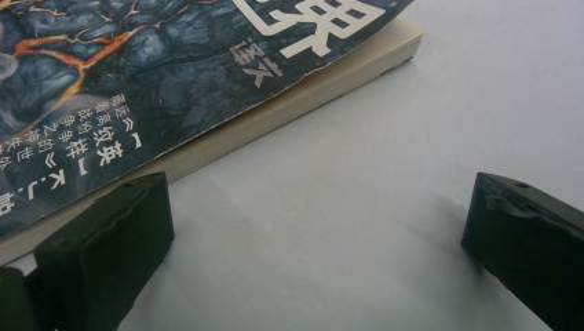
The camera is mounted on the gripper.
Do you think the point at 452,233 or the point at 565,66 is closer to the camera?
(A) the point at 452,233
(B) the point at 565,66
-> A
So how far away from us is the point at 371,69 in this picture?
(A) 264 millimetres
(B) 130 millimetres
-> B
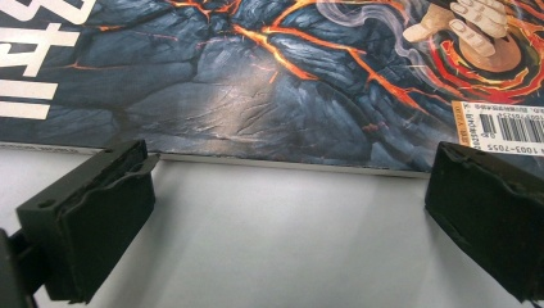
So how far away from us is the point at 338,46 in this picture?
(A) 188 millimetres
(B) 111 millimetres
-> B
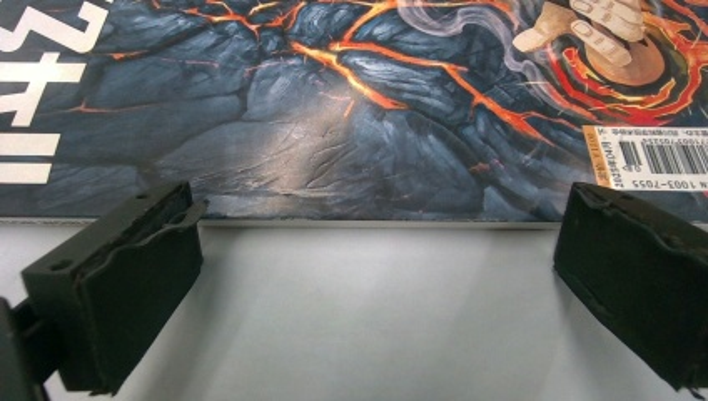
So how far away from us is the point at 10,223 in this picture?
(A) 95 millimetres
(B) 136 millimetres
-> A
